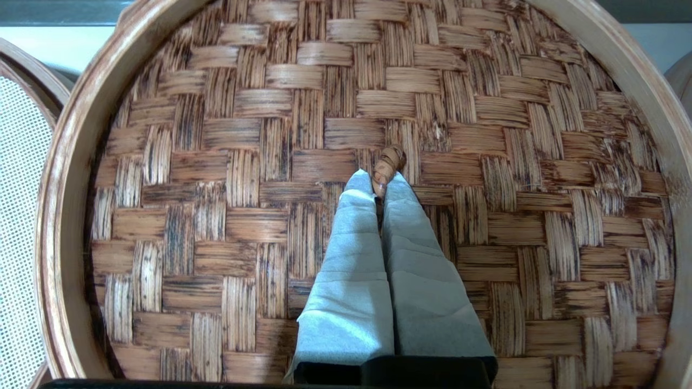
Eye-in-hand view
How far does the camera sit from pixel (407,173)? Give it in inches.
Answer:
6 inches
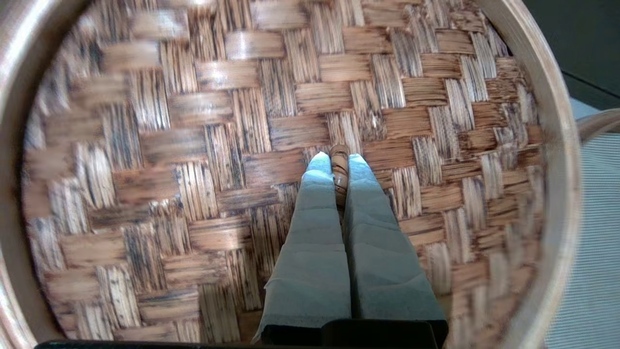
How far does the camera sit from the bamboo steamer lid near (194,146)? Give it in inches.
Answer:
5 inches
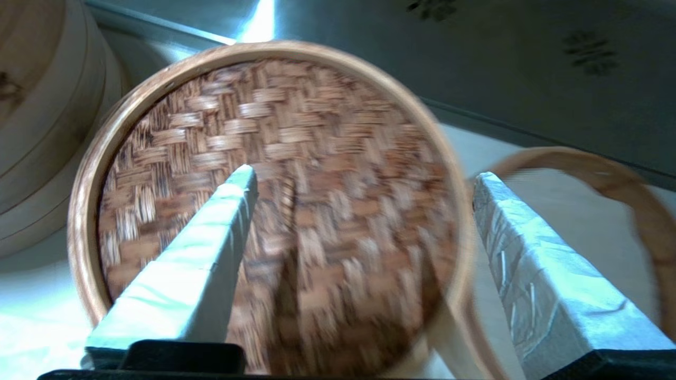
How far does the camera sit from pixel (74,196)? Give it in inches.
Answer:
9 inches
